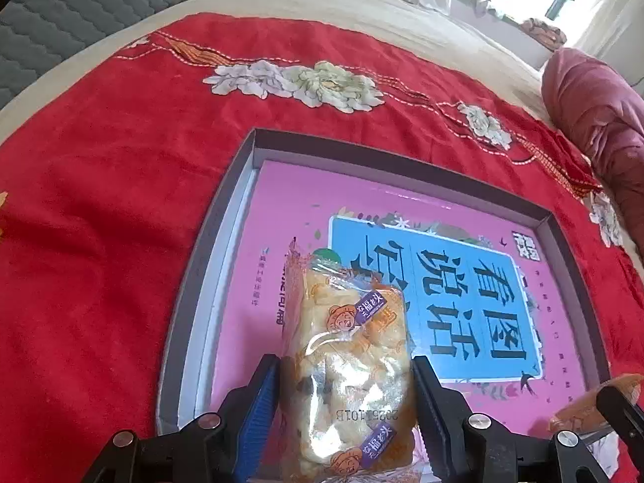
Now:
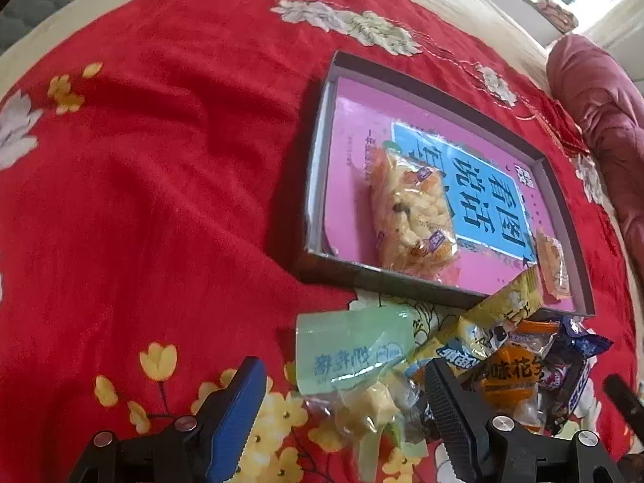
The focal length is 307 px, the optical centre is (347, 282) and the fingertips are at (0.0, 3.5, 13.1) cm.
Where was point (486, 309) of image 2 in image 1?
out of view
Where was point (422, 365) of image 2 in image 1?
out of view
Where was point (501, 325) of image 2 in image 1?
out of view
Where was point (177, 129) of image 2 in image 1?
[73, 270]
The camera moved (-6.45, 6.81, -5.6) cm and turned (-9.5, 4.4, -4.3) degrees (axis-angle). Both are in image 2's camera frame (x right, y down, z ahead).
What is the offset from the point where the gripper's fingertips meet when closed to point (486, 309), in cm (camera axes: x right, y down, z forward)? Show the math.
In image 1: out of view, so can't triangulate
Estimated depth ≈ 17.3 cm
Right of the camera ≈ 8.5 cm
Down from the camera ≈ 1.6 cm
Offset = (right, down, depth) − fingertips = (8.5, 1.6, 17.3) − (0.0, 3.5, 13.1) = (8.5, -1.9, 4.2) cm
Between the fingers? no
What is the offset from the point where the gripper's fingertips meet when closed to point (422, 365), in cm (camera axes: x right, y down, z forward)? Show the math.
In image 1: out of view, so can't triangulate
Estimated depth ≈ 17.2 cm
Right of the camera ≈ 4.4 cm
Down from the camera ≈ 4.9 cm
Offset = (right, down, depth) − fingertips = (4.4, 4.9, 17.2) − (0.0, 3.5, 13.1) = (4.4, 1.4, 4.1) cm
Between the fingers? no
